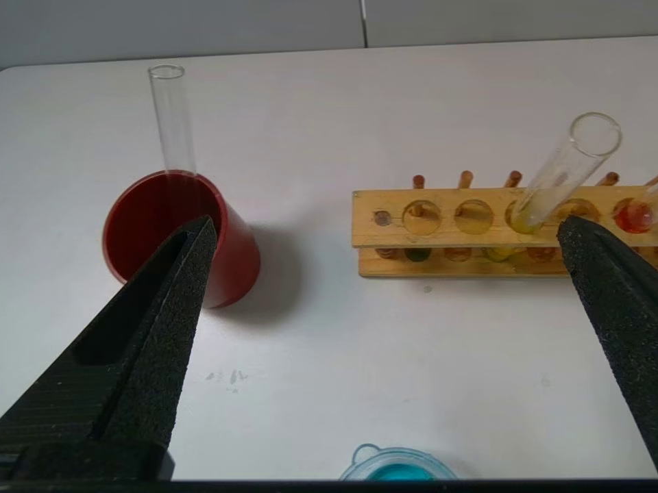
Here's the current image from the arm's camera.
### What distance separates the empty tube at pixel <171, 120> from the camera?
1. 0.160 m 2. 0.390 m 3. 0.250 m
3

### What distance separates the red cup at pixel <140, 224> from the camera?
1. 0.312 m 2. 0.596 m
1

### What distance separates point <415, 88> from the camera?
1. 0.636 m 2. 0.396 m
2

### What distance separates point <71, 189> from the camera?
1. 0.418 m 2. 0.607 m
1

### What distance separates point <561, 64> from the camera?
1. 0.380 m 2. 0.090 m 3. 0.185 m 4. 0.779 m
1

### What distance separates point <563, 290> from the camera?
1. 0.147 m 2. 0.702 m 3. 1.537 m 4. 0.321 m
4

